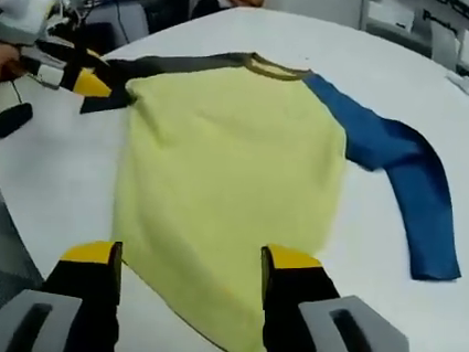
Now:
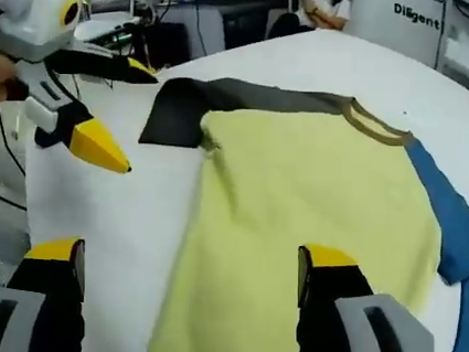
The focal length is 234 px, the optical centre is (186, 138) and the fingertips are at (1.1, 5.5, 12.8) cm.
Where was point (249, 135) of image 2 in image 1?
[166, 90]
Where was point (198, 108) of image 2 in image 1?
[123, 79]
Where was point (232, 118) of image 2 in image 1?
[150, 81]
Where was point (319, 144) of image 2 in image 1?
[226, 88]
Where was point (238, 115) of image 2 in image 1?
[155, 78]
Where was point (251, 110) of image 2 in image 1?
[165, 74]
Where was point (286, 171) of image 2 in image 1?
[197, 108]
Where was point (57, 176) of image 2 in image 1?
[19, 149]
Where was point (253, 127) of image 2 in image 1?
[169, 85]
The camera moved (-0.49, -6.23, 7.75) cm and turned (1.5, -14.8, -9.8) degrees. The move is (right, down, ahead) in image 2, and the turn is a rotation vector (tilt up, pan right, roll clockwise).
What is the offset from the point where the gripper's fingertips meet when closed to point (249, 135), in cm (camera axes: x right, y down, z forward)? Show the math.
In image 1: (166, 90)
Lens distortion: small
Without the rotation = (166, 90) rotated by (-1.5, 14.8, 9.8) degrees = (235, 98)
Parallax in y = 98 − 135 = -37 px
Pixels from centre = 98 − 138 = -40 px
Depth = (focal length × move down − pixels from centre × move ahead) ÷ parallax = (234 × (-6.23) − (-40) × 7.75) ÷ (-37) = (-1457.82 − (-310)) ÷ (-37) = -1147.82 ÷ (-37) = 31.0 cm
Right of the camera ≈ 8.7 cm
Down from the camera ≈ -0.5 cm
From the fingertips = (right, down, depth) − fingertips = (8.7, -0.5, 31.0) − (1.1, 5.5, 12.8) = (7.6, -6.0, 18.2) cm
Would the fingertips close on that exact spot? no
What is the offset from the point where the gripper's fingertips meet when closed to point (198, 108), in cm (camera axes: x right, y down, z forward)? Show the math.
In image 1: (123, 79)
Lens distortion: too large to triangulate
Estimated depth ≈ 36.7 cm
Right of the camera = (x − centre x) × depth ÷ focal length = (198 − 186) × 36.7 ÷ 234 = 1.9 cm
Down from the camera = (y − centre y) × depth ÷ focal length = (108 − 138) × 36.7 ÷ 234 = -4.7 cm
From the fingertips = (right, down, depth) − fingertips = (1.9, -4.7, 36.7) − (1.1, 5.5, 12.8) = (0.8, -10.2, 23.9) cm
Would the fingertips close on that exact spot? no
